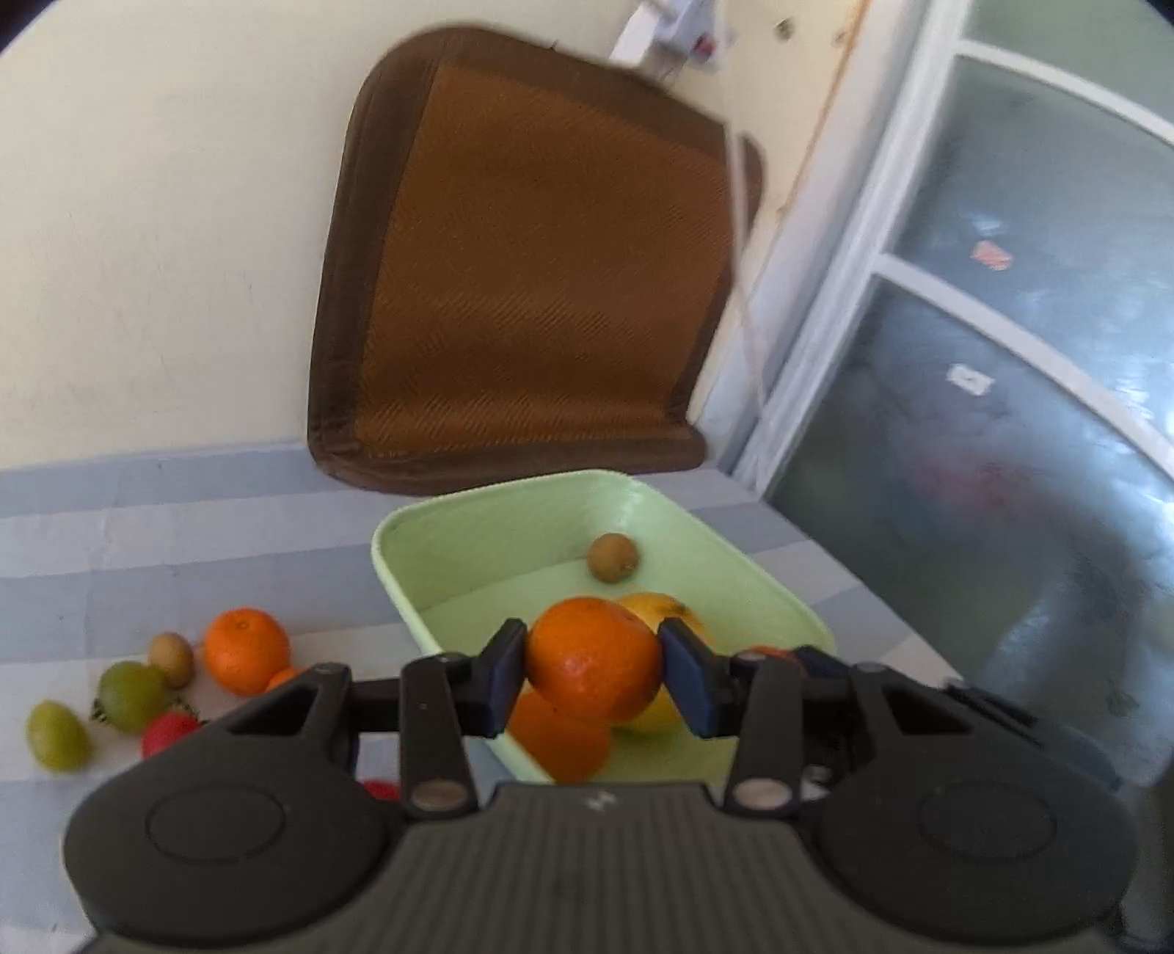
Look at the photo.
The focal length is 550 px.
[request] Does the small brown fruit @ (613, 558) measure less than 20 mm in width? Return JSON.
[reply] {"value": false}
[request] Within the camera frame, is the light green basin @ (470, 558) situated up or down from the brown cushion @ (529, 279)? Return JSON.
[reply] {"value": "down"}
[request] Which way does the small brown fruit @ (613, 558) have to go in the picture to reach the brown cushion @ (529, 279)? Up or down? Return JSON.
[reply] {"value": "up"}
